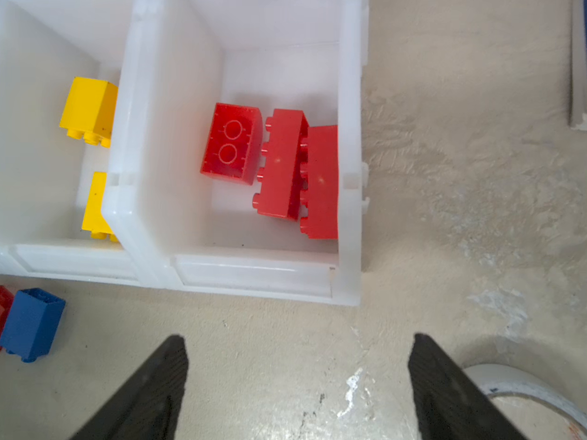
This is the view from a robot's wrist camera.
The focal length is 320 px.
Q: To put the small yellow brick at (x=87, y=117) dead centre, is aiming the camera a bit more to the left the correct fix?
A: yes
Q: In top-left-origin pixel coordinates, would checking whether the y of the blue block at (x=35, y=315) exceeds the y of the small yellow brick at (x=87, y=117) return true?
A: yes
